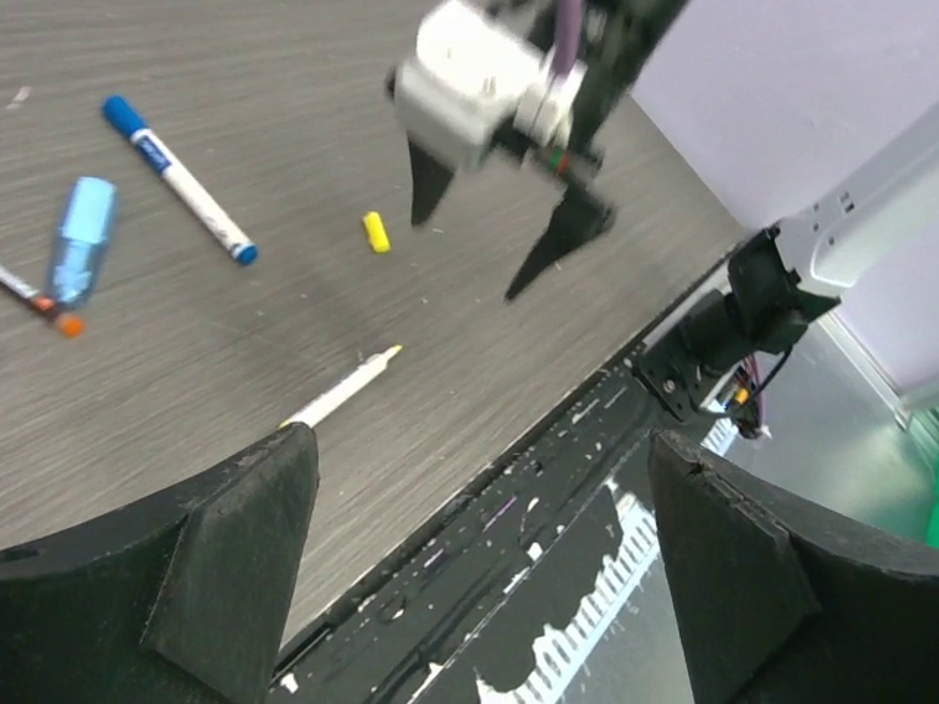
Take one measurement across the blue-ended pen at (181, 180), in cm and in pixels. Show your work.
Actual size ≈ 14.6 cm
Edges: (107, 99), (254, 260)
Size in the image = √((254 − 107)² + (260 − 99)²) = 218 px
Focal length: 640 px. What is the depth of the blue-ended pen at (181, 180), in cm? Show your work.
Distance = focal length × actual size / size in the image = 640 × 14.6 / 218 = 42.9 cm
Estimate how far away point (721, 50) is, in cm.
77.8
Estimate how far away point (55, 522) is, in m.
0.308
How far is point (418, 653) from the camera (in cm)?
36.6
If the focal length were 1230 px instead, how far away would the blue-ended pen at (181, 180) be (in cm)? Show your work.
Distance = focal length × actual size / size in the image = 1230 × 14.6 / 218 = 82.4 cm
